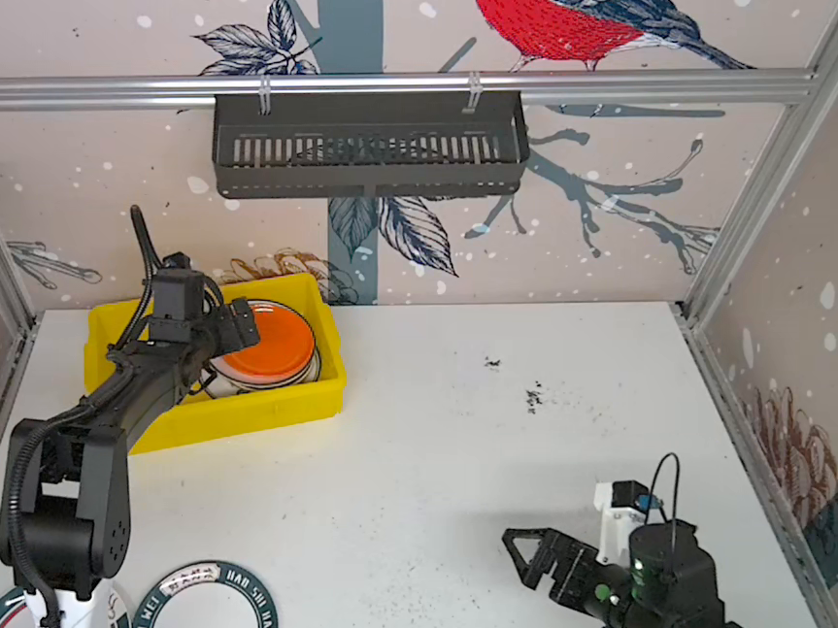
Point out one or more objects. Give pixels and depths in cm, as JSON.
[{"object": "black hanging basket", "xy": [265, 148], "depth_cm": 96.9}, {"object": "aluminium frame crossbar", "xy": [257, 85], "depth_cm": 94.0}]
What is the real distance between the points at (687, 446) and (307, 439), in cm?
57.9
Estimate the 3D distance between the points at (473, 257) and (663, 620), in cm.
75.0
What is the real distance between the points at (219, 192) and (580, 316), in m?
0.690
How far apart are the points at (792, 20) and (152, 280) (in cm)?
88.5
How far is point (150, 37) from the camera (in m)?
0.937
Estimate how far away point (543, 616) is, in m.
0.883
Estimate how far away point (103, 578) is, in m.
0.584
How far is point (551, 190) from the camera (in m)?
1.117
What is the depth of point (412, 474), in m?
1.042
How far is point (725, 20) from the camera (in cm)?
92.3
